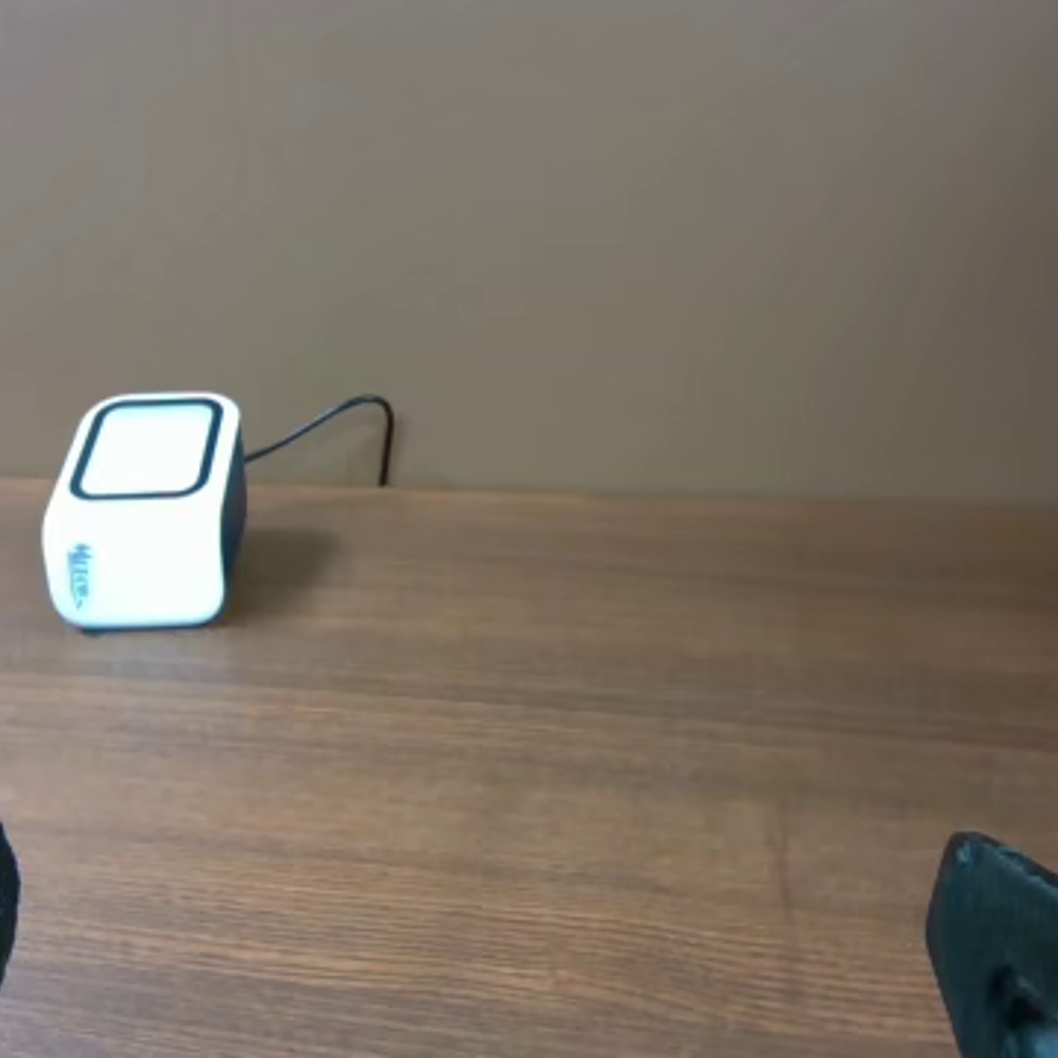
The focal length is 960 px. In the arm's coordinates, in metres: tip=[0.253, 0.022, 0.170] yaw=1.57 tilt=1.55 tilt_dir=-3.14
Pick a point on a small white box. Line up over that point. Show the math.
Small white box: pixel (145, 515)
Spot straight below the gripper: below the picture
Offset right in the picture ≈ -0.166 m
Offset up in the picture ≈ 0.353 m
Picture right, in the arm's axes = (cos(yaw), sin(yaw)) = (cos(1.57), sin(1.57)) = (0.001, 1.000)
Picture up, in the arm's axes = (-sin(yaw), cos(yaw)) = (-1.000, 0.001)
Move = offset right × picture right + offset up × picture up = -0.166 × (0.001, 1.000) + 0.353 × (-1.000, 0.001) = (-0.353, -0.166) m
Goal = tip + move = (0.253, 0.022) + (-0.353, -0.166) = (-0.100, -0.144) m
Length of the move = √((-0.353)² + (-0.166)²) = 0.390 m
Lined up before the move (within 0.02 m)? 0.390 ≥ 0.02, so no
